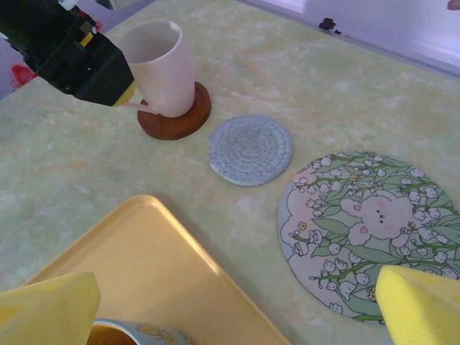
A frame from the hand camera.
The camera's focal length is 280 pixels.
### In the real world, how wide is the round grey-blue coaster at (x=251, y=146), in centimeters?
10.3 cm

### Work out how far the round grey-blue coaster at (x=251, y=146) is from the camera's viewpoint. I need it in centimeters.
35.0 cm

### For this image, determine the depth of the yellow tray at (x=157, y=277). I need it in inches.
11.3 in

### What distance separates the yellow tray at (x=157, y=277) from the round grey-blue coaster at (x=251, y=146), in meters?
0.184 m

